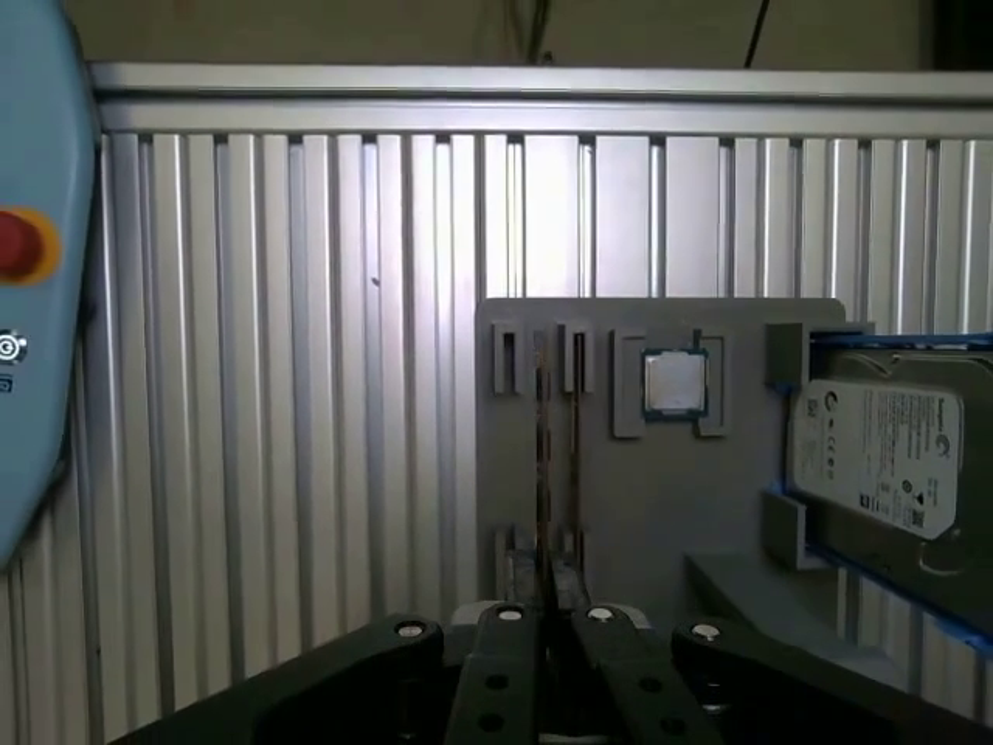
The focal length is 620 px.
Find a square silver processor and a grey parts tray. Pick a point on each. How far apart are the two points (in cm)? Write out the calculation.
Square silver processor: at (674, 371), depth ≈ 32.3 cm
Grey parts tray: at (671, 488), depth ≈ 33.8 cm
Difference in the image plane ≈ 6.4 cm
Depth difference = 33.8 - 32.3 = 1.5 cm
Distance = √(difference in the image plane² + depth difference²) = √(6.4² + 1.5²) = 6.6 cm
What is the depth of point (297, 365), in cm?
33.5
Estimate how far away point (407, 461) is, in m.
0.34
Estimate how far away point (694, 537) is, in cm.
34.1
